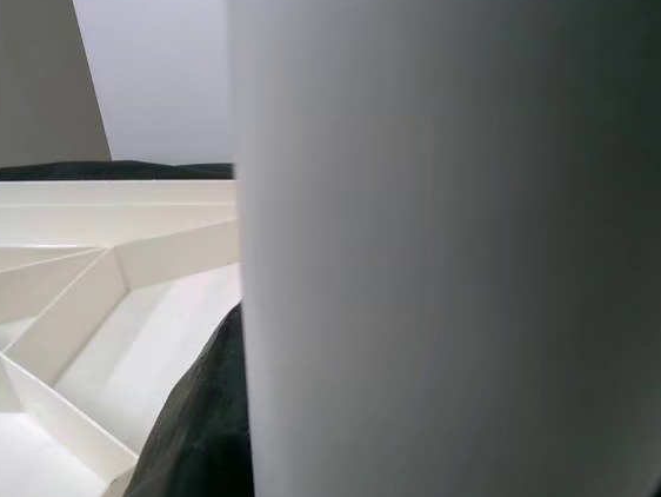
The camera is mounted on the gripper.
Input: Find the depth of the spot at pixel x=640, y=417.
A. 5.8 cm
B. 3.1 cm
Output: A. 5.8 cm
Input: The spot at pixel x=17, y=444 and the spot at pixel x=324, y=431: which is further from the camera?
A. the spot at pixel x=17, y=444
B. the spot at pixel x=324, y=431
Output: A. the spot at pixel x=17, y=444
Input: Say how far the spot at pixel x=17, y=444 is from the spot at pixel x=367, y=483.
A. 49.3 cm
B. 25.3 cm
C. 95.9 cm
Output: B. 25.3 cm
